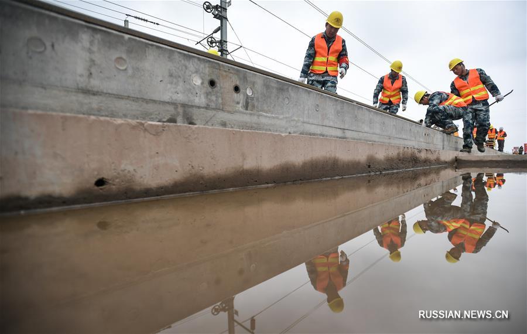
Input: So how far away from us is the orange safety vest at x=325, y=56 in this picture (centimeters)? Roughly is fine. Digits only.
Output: 394
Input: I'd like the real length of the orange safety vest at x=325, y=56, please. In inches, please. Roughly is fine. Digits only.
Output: 21
